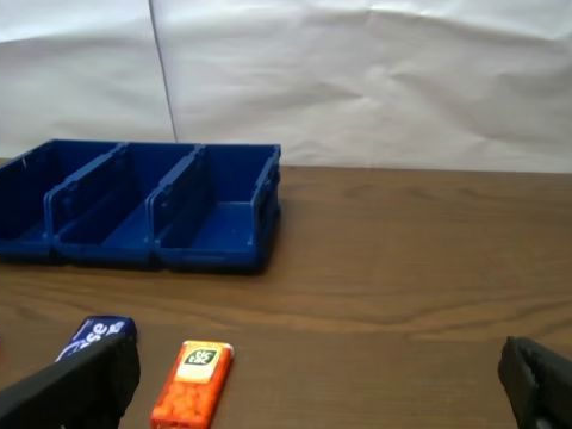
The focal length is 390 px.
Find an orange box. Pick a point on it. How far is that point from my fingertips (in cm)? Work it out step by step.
Where the fingertips would meet: pixel (324, 338), depth ≈ 9.9 cm
Orange box: pixel (184, 410), depth ≈ 24.6 cm
Forward = object depth − fingertip depth = 24.6 − 9.9 = 14.7 cm
Right of the fingertips ≈ -8.8 cm
Down from the fingertips ≈ 9.1 cm
Straight-line distance = √(forward² + right² + down²) = √(14.7² + (-8.8)² + 9.1²) = 19.4 cm
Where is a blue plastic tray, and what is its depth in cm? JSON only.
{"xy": [93, 201], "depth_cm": 41.1}
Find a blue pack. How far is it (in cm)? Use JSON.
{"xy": [99, 327], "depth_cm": 29.7}
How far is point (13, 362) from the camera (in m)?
0.293
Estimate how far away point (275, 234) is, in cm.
45.2
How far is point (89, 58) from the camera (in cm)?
54.2
